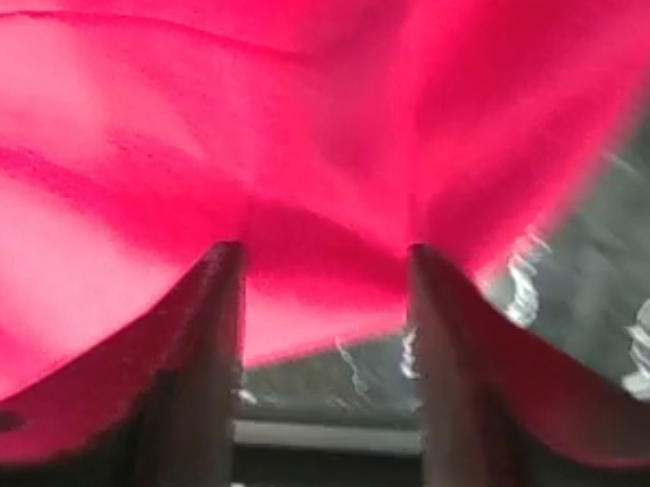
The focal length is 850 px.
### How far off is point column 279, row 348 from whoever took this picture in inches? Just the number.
6.7

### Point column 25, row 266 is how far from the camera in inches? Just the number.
6.4

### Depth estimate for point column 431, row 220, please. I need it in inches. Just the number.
5.7

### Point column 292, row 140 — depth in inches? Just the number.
5.4

